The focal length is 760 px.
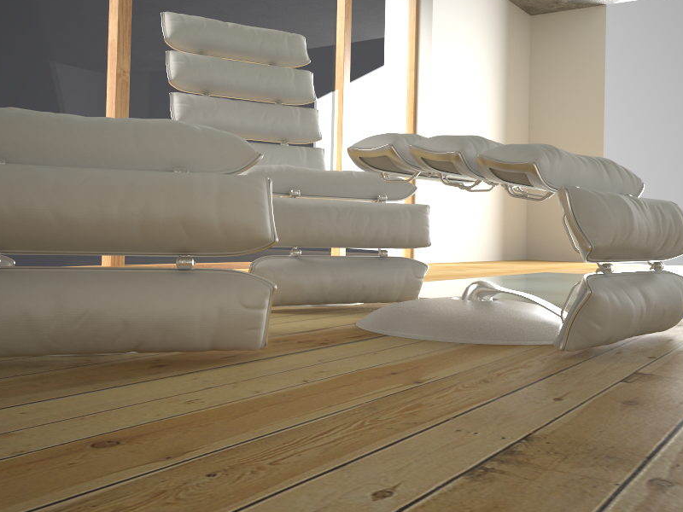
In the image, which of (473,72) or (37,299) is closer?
(37,299)

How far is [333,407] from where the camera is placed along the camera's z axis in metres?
0.91

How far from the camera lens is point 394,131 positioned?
18.6 feet

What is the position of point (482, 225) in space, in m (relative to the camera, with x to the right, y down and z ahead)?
(1.25, -0.27, 6.70)

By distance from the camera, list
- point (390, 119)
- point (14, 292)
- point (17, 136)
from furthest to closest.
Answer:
point (390, 119) > point (17, 136) > point (14, 292)

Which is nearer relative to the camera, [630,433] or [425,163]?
[630,433]

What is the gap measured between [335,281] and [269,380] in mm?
969

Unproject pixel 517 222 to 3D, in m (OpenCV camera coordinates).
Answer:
(1.72, -0.33, 7.38)

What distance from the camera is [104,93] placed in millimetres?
3472

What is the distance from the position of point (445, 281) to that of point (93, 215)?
2.59 m

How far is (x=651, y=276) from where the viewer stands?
158cm

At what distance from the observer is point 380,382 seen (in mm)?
1073

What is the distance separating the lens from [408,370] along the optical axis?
1.17 meters

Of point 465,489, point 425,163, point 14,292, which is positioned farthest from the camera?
point 425,163

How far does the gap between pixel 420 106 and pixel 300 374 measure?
196 inches

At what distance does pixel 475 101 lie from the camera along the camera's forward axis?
6.50 metres

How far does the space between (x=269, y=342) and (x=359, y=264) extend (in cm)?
70

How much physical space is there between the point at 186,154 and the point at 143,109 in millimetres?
2555

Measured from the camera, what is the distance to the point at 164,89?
3.77 metres

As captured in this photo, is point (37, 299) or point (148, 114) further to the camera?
point (148, 114)

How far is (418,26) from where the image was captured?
19.2 feet

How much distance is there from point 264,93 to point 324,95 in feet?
7.46

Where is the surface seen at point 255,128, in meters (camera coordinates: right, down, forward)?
(-0.30, -0.44, 2.61)
